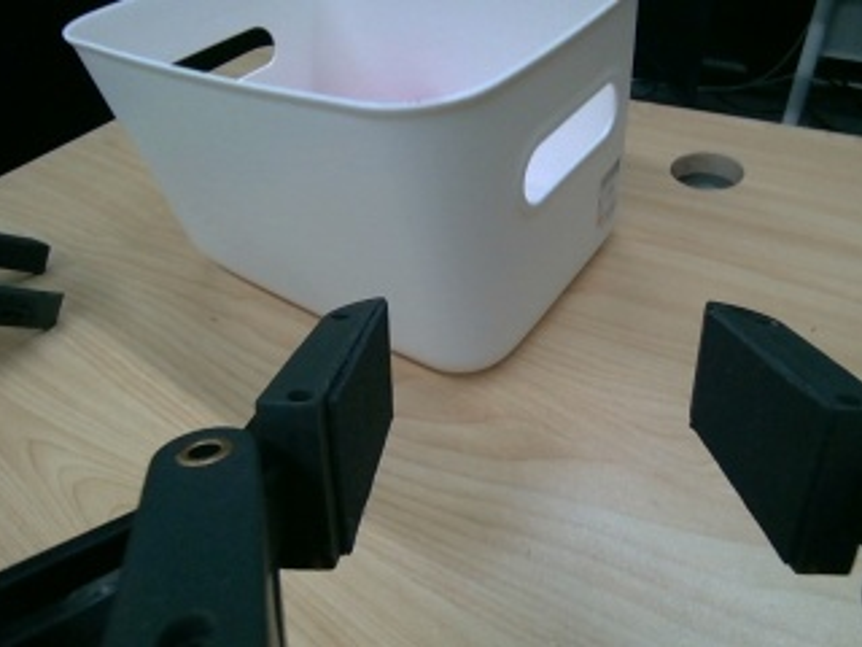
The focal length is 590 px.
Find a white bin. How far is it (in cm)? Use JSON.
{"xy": [389, 168], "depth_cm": 20.4}
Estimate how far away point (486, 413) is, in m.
0.281
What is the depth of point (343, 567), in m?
0.235
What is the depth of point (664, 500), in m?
0.242
